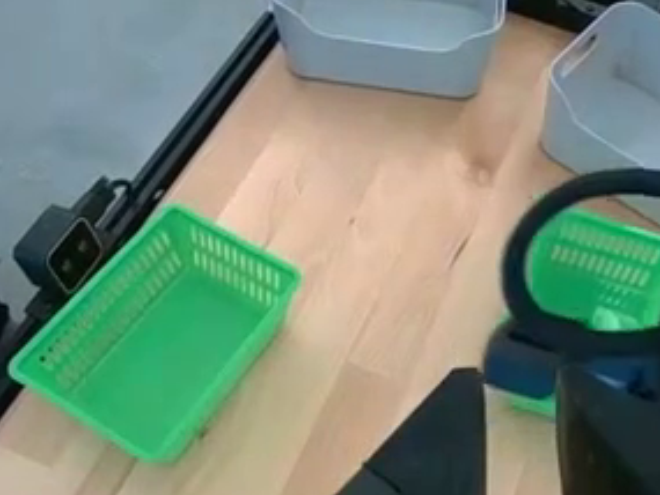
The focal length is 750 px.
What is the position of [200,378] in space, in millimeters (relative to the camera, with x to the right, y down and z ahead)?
(-87, 91, 539)

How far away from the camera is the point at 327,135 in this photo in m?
0.666

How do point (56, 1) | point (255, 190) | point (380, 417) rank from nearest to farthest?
point (380, 417)
point (255, 190)
point (56, 1)

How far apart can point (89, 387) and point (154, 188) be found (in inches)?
6.75

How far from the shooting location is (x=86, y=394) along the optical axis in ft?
1.759

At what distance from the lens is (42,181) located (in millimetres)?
1714

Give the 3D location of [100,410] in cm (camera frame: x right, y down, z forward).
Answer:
(-15.0, 11.0, 52.9)

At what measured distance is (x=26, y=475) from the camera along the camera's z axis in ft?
1.668

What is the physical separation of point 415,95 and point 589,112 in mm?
159

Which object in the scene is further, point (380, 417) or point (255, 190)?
point (255, 190)

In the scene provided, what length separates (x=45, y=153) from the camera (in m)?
1.761

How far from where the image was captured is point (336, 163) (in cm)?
64.8

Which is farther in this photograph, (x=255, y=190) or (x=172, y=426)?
(x=255, y=190)

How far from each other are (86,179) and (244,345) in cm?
131.0

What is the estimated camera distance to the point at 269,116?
0.680m

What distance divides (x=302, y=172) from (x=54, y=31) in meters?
1.556

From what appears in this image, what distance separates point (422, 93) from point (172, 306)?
0.294 metres

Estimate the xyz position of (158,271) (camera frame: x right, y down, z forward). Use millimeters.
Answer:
(-120, 18, 568)

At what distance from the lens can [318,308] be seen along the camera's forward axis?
0.568 meters

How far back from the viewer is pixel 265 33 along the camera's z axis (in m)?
0.734

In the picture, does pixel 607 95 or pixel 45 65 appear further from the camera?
pixel 45 65

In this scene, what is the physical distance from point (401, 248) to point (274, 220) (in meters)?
0.104

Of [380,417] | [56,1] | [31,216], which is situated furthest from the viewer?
[56,1]
